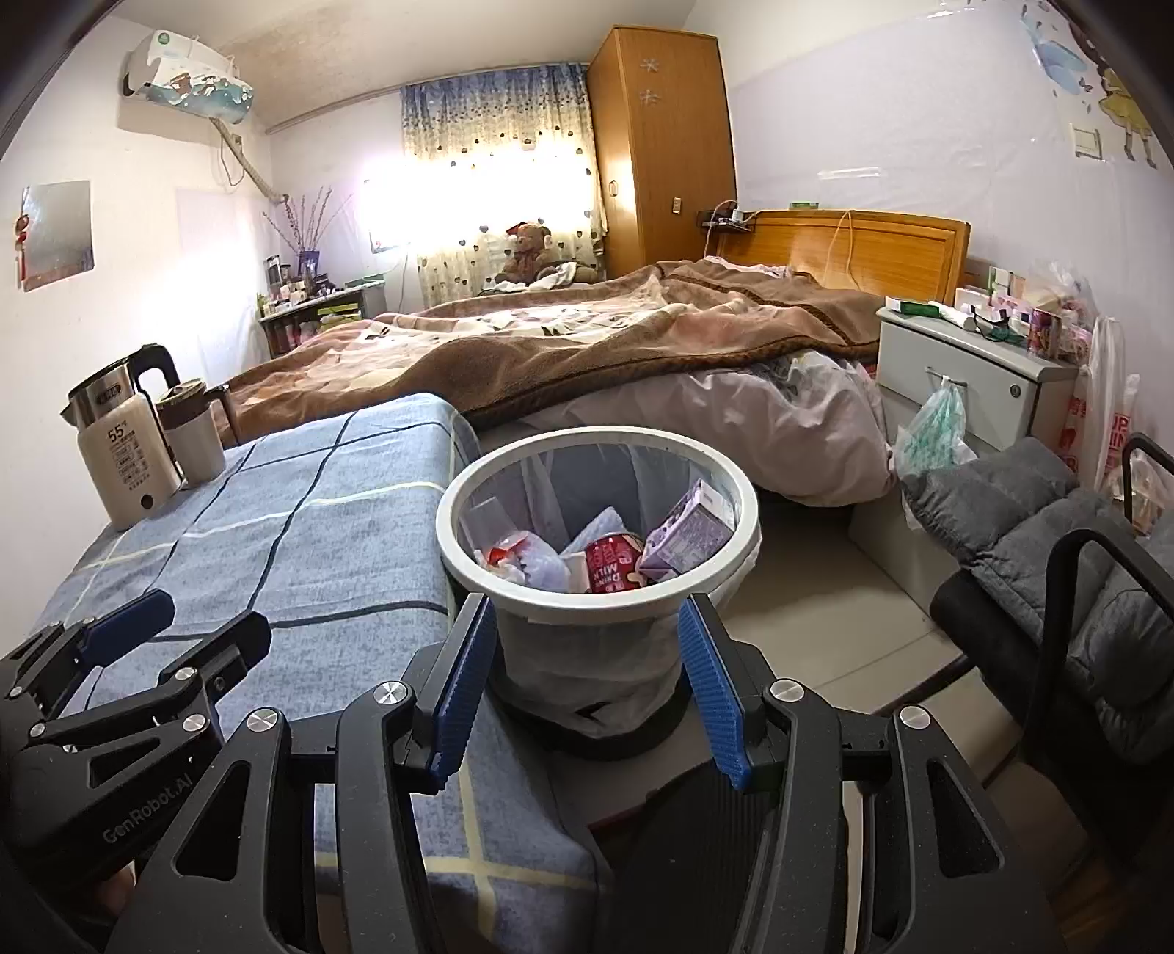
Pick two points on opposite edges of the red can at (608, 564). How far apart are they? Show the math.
Physical size ~ 3.7 cm
Edge pixels: (588, 567), (637, 560)
Size in the image = sqrt((637 - 588)**2 + (567 - 560)**2) = 49 px
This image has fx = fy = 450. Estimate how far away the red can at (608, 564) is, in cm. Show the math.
Distance from the camera = focal length * physical size / size in the image = 450 * 3.7 / 49 = 34.0 cm
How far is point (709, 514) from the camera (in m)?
0.298
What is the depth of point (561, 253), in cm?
255.3
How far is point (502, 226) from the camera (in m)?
2.444
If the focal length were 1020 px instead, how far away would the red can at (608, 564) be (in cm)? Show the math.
Distance from the camera = focal length * physical size / size in the image = 1020 * 3.7 / 49 = 77.0 cm
